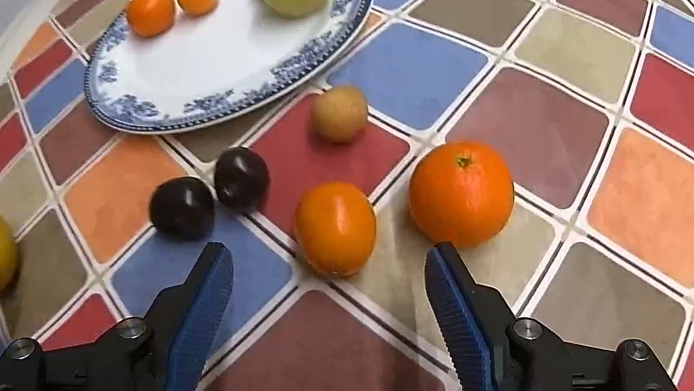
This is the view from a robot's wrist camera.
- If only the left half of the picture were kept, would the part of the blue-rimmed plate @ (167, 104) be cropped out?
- No
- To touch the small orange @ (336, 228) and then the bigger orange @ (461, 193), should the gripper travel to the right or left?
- Right
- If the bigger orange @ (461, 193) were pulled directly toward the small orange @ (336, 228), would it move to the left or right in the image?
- Left
